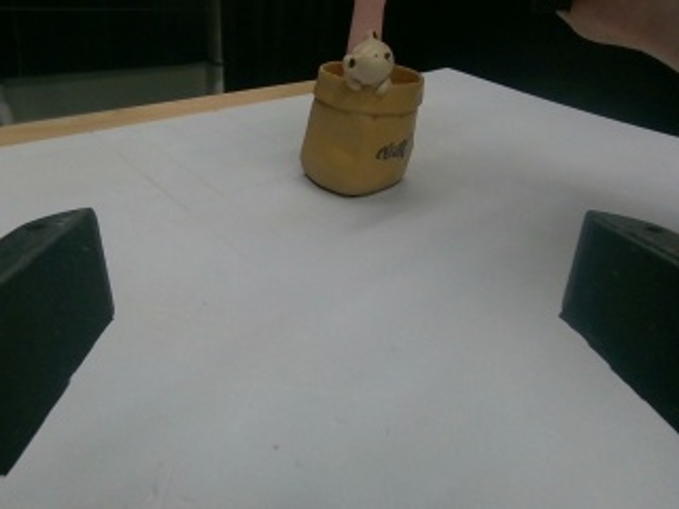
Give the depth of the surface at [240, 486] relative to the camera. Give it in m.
0.152 meters.

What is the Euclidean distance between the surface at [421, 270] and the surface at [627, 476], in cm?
13.2 centimeters.

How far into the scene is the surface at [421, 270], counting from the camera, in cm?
26.7 centimeters.

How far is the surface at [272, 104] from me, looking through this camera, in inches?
19.0 inches.

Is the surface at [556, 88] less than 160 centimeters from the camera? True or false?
True.

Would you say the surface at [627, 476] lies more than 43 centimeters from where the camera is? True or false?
False.

